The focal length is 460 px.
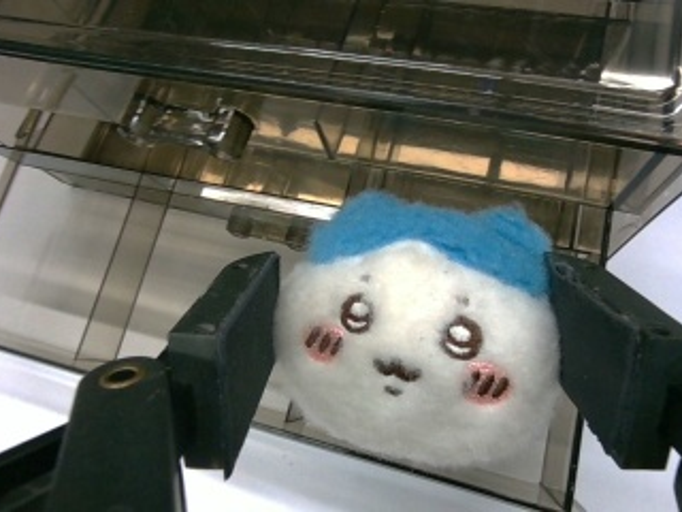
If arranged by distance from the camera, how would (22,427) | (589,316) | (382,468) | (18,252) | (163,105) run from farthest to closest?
(18,252) → (22,427) → (382,468) → (163,105) → (589,316)

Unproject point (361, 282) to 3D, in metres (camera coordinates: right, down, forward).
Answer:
(0.004, 0.005, 0.080)

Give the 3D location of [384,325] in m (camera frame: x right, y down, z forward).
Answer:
(0.008, 0.012, 0.079)

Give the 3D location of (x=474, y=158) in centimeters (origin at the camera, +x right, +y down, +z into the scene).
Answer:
(2.9, -2.1, 9.9)

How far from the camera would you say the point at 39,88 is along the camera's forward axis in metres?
0.136

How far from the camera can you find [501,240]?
0.084 metres

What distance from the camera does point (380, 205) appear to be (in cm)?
8.6

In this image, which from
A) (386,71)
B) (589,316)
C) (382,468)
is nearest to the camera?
(589,316)

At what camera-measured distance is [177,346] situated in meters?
0.066

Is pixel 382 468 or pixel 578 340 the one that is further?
pixel 382 468

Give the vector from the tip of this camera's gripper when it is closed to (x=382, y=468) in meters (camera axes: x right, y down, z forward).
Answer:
(-0.001, 0.070, 0.053)

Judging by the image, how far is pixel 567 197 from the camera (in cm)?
9.6

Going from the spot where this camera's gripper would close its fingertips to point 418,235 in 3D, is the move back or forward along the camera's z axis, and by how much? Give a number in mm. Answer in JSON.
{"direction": "back", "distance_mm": 31}

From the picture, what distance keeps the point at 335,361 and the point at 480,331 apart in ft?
0.084

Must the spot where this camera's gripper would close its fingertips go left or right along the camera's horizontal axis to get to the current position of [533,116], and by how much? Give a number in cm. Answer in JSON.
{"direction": "right", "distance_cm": 2.0}

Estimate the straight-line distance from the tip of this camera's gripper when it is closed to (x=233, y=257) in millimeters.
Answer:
111

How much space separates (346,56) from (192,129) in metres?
0.045

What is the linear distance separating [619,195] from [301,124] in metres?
0.075

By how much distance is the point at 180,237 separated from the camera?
21.2 centimetres

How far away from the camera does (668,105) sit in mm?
79

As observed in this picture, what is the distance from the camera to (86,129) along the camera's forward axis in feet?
0.606

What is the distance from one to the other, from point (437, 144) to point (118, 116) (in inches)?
3.75

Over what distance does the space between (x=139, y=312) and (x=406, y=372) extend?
160mm

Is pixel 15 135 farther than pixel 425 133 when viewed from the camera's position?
Yes

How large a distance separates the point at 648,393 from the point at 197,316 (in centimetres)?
6.6

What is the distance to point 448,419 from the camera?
0.076m
